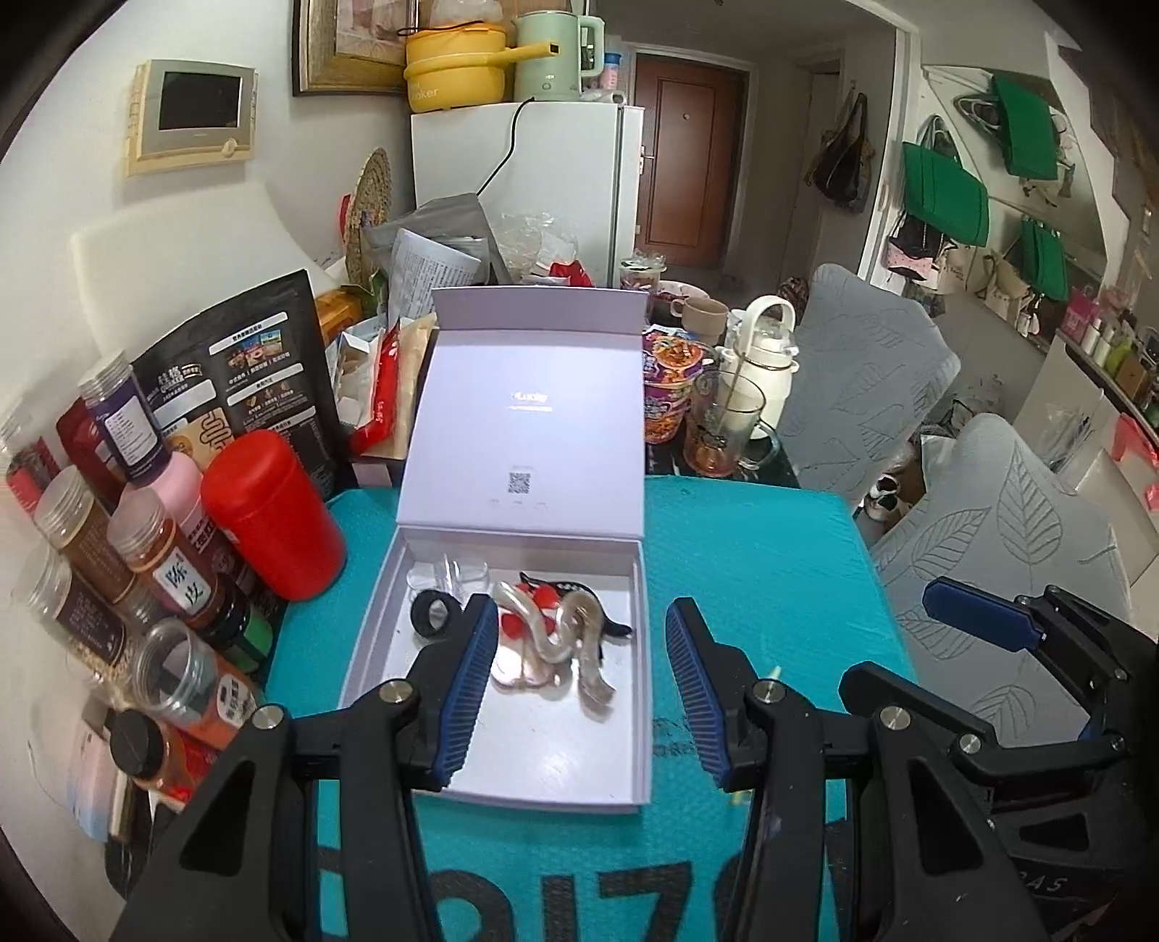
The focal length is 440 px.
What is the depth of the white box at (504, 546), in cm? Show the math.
True size: about 22.6 cm
Edges: (390, 544), (641, 550)
Apparent size = sqrt((641 - 390)^2 + (550 - 544)^2) = 251 px
Depth = focal length * true size / apparent size = 440 * 22.6 / 251 = 39.6 cm
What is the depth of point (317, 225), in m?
0.579
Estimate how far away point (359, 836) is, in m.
0.043
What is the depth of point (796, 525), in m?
0.451
